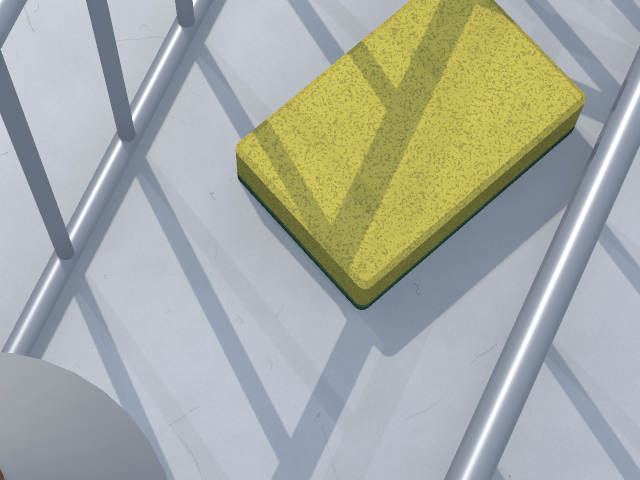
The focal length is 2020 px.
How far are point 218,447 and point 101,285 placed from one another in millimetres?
70

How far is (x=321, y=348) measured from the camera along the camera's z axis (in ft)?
2.270

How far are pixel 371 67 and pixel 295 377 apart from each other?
0.109 metres

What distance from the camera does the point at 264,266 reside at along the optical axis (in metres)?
0.700

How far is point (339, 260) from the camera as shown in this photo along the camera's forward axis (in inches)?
26.31

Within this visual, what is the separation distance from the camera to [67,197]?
70.5 centimetres

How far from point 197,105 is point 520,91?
0.379 ft

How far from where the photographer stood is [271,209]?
0.696 m

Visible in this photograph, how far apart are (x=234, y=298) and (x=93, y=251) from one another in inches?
2.04

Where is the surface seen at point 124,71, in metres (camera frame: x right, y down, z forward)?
(-0.069, -0.060, 0.718)

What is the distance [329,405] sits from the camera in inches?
27.03

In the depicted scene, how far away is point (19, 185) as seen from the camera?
70.6 centimetres

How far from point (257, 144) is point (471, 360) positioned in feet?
0.342

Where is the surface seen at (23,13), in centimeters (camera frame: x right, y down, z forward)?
(-10.6, -8.1, 72.4)

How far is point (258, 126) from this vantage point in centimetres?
68.1

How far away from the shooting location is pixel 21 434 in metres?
0.407

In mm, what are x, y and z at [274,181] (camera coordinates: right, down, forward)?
(-15, -20, 674)

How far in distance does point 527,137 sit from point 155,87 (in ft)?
0.431
